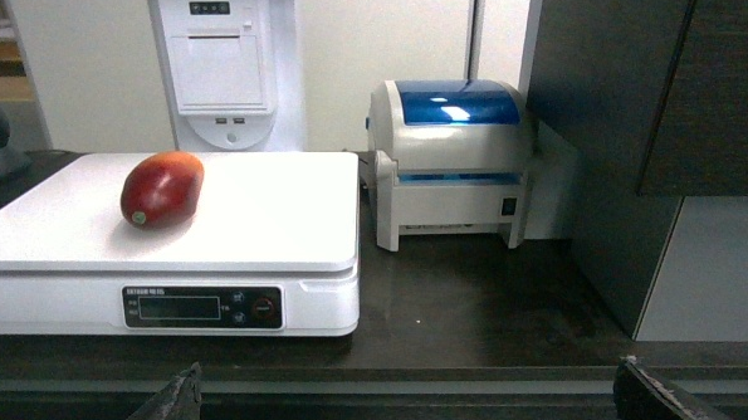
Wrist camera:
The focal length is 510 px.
Exercise: find the lateral displacement from the fingertips to the mango at x=160, y=187. (in centimeters) Format: JSON Count left as positive.
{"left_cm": 17.4}

Along the gripper's forward direction, how far do the fingertips have left to the mango at x=160, y=187, in centimeters? Format: JSON
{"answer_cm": 31.5}

